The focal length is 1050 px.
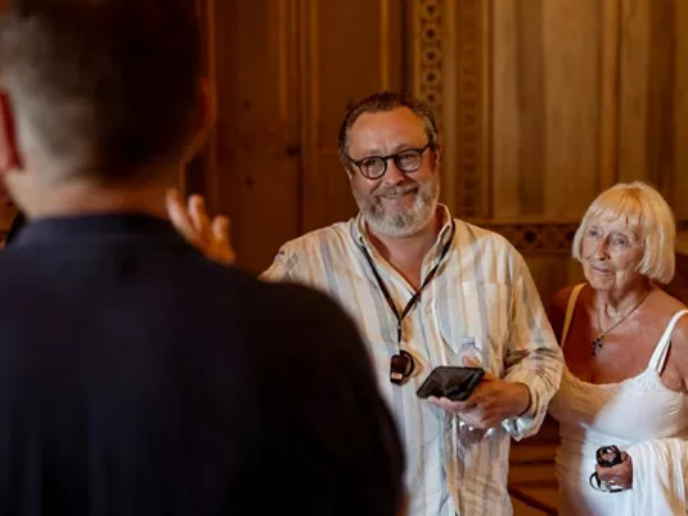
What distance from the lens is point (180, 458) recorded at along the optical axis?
36.7 inches

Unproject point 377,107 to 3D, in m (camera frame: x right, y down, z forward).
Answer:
(0.07, -0.32, 2.24)

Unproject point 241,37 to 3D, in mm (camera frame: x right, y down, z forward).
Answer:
(-605, -1303, 6265)

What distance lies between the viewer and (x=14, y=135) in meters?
0.99

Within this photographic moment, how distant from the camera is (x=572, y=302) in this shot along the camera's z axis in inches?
106

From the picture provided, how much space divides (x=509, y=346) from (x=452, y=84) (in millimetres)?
3857

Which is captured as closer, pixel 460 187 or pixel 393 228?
pixel 393 228

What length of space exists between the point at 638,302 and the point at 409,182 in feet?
2.34

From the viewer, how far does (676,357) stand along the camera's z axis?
242cm

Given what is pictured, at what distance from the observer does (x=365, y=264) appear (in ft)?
7.36

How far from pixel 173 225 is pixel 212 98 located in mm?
138

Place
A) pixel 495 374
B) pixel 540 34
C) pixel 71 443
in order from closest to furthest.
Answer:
1. pixel 71 443
2. pixel 495 374
3. pixel 540 34

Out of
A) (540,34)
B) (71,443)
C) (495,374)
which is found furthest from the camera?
(540,34)

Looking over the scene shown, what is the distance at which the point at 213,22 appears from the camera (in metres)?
6.23

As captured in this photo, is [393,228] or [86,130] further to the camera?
[393,228]

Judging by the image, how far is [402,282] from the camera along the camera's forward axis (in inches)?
87.8

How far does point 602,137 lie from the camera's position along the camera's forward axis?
597 cm

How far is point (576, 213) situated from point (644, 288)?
3.57 meters

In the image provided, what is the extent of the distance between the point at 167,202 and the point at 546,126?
520 cm

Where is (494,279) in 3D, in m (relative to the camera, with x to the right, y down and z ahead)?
(0.32, 0.05, 2.25)

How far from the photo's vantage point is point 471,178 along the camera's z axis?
603cm

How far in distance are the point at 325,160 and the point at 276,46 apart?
0.73 metres

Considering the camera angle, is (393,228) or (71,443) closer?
(71,443)
